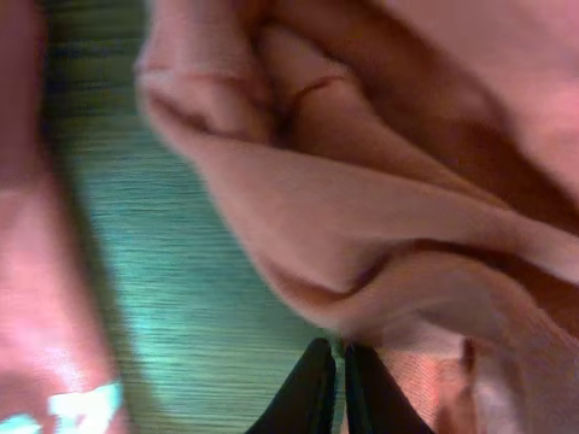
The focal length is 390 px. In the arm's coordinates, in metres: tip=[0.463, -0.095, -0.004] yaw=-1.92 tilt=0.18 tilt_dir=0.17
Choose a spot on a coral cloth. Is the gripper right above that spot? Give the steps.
Coral cloth: at (439, 242)
Spot straight below the gripper: (340, 346)
Error right in the image ≈ 0.022 m
Error up in the image ≈ 0.031 m
Image right, in the arm's axes = (cos(yaw), sin(yaw)) = (cos(-1.92), sin(-1.92)) = (-0.342, -0.940)
Image up, in the arm's axes = (-sin(yaw), cos(yaw)) = (0.940, -0.342)
Move = error right × image right + error up × image up = 0.022 × (-0.342, -0.940) + 0.031 × (0.940, -0.342) = (0.022, -0.031) m
Goal = tip + move = (0.463, -0.095) + (0.022, -0.031) = (0.485, -0.126) m
Length of the move = √(0.022² + (-0.031)²) = 0.038 m
Lined up (within 0.02 m)? 0.038 ≥ 0.02, so no
